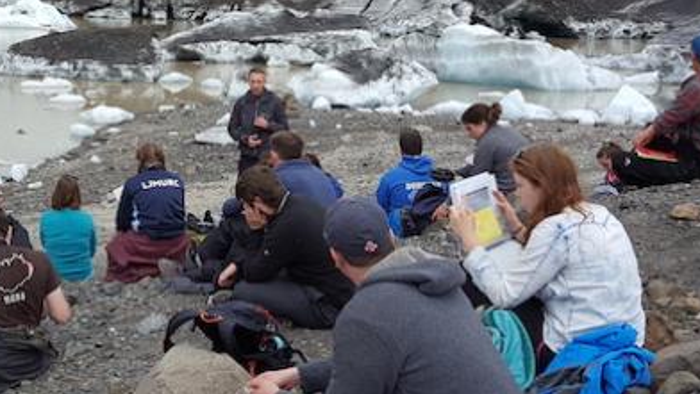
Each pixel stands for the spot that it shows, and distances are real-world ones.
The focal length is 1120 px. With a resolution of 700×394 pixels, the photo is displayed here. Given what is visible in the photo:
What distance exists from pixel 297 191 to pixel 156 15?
36.2 m

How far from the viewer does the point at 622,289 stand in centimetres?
417

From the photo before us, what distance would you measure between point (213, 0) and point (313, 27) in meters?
10.2

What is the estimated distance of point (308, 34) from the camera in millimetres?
28714

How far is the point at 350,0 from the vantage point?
37122mm

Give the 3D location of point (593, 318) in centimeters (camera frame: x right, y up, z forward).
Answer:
(85, -42, 419)

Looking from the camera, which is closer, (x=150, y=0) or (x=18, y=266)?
(x=18, y=266)

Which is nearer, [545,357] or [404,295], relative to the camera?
[404,295]

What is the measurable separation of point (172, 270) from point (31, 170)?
756 centimetres

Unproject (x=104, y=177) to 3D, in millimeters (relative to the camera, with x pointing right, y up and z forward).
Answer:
(-2797, 215, 12614)

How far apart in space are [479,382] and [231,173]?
986 cm

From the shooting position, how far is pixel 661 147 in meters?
8.00

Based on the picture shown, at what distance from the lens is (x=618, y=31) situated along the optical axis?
35.9 m

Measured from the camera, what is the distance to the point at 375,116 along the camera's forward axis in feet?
55.7

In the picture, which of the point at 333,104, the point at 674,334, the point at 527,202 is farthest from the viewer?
the point at 333,104

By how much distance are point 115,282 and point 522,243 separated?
334cm

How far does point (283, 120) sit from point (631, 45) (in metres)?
26.6

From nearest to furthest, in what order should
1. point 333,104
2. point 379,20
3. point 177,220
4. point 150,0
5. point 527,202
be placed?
point 527,202 → point 177,220 → point 333,104 → point 379,20 → point 150,0

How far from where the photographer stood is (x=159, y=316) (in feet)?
19.8

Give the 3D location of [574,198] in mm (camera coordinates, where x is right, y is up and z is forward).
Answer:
(777, 0, 4094)

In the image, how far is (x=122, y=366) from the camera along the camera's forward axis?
17.4ft

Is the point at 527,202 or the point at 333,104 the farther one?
the point at 333,104

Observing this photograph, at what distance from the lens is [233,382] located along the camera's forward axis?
4491 mm
